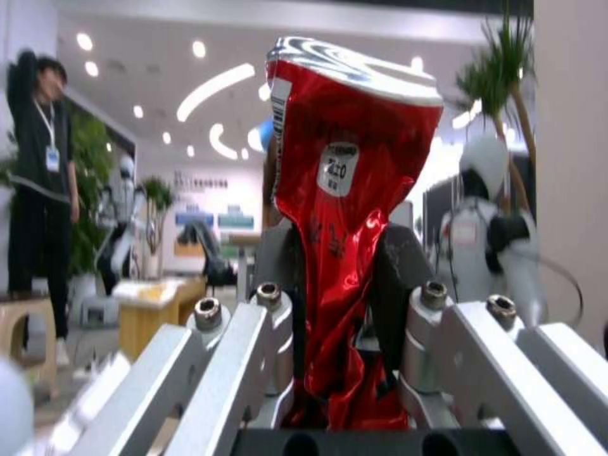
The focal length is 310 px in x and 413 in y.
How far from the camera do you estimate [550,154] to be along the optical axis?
5.574ft

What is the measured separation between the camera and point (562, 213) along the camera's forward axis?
1615 millimetres

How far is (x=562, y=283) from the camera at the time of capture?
1611mm

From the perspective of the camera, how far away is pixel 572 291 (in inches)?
61.19

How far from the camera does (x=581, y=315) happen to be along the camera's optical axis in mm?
1506

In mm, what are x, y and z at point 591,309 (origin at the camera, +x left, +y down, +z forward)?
(-1356, 288, 1462)

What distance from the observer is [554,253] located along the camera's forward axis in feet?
5.468

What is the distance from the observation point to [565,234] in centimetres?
160.0

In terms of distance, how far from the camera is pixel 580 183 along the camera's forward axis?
151.9 cm

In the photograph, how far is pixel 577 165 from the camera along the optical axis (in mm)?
1533
